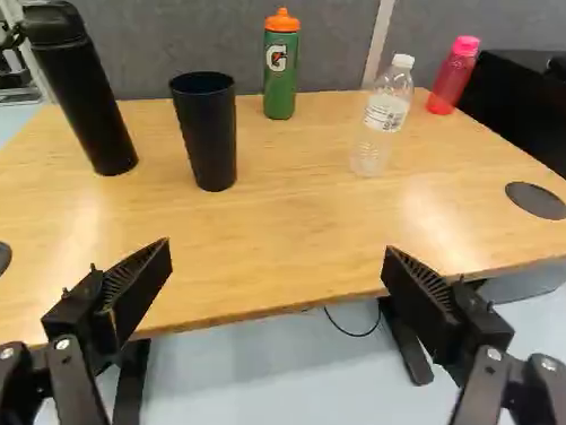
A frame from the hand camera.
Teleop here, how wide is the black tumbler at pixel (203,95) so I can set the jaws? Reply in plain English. The real width of the black tumbler at pixel (203,95) is roughly 7.7 cm.
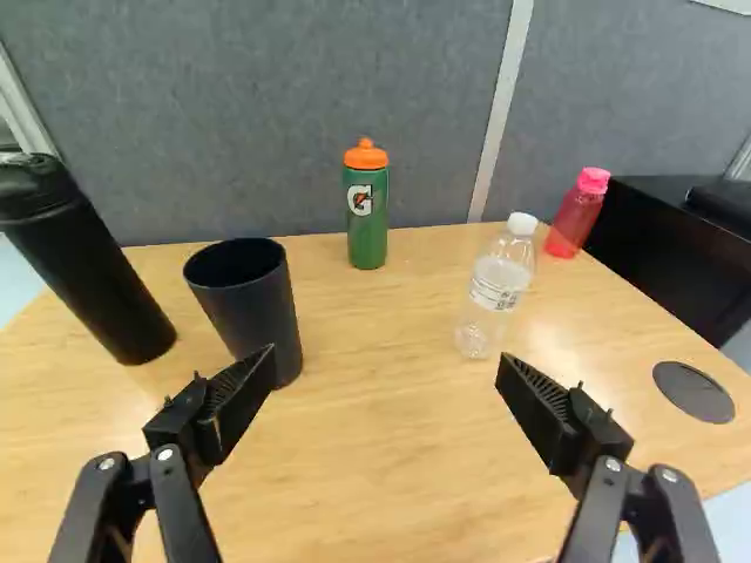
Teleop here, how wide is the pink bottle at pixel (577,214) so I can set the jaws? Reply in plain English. The real width of the pink bottle at pixel (577,214) is roughly 6.9 cm.
